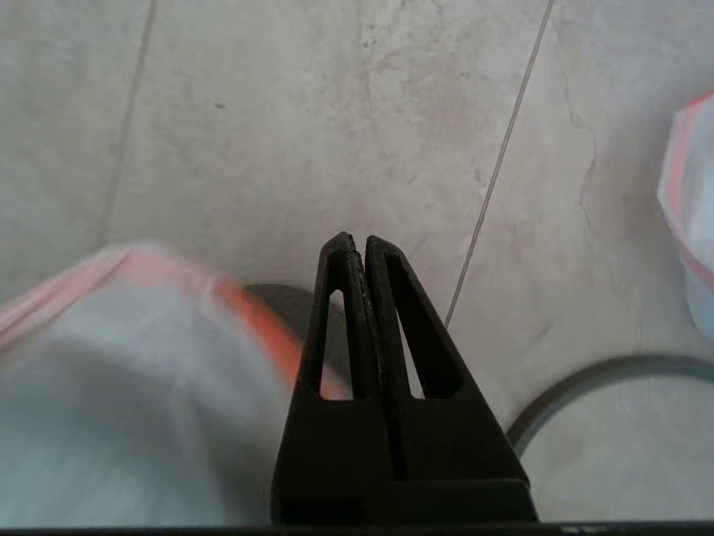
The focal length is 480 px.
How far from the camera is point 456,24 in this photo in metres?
0.380

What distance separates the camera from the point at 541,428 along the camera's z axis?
39.4 cm

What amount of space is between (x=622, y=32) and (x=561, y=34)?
0.144ft

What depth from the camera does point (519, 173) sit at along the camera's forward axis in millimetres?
382

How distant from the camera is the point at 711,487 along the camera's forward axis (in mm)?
386

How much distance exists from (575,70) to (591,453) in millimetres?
300

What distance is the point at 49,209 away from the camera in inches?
16.27

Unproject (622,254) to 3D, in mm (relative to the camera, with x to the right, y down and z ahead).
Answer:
(203, -10, 380)

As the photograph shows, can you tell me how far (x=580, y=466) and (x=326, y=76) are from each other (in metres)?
0.376

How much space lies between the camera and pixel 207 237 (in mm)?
405

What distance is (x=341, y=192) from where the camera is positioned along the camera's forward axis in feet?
1.293

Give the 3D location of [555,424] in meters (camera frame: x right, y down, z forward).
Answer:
(0.158, 0.126, 0.392)

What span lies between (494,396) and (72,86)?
449 millimetres

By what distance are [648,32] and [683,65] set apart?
0.036 m

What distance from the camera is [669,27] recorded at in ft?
1.215

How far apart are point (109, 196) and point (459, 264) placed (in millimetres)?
307

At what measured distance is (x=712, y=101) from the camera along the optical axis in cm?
31.5

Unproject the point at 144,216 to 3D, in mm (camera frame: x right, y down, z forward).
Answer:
(-187, -45, 408)
